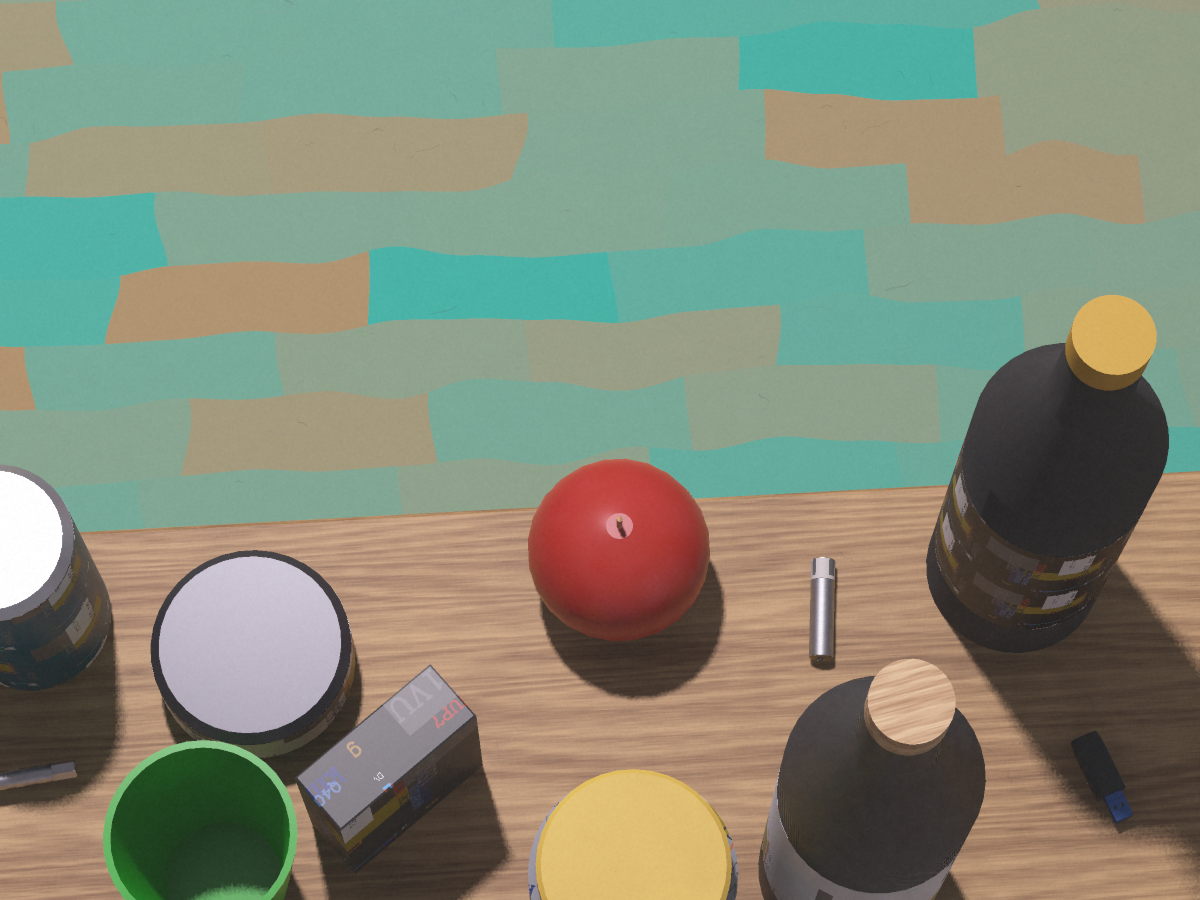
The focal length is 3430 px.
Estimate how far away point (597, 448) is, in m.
2.254
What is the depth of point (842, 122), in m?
2.326
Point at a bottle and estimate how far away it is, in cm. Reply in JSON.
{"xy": [873, 791], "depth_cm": 122.9}
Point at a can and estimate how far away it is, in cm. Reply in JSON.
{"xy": [253, 652], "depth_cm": 144.7}
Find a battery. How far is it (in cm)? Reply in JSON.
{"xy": [822, 609], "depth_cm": 147.9}
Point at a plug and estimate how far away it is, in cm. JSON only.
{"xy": [1102, 775], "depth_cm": 145.8}
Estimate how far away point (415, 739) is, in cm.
137.7
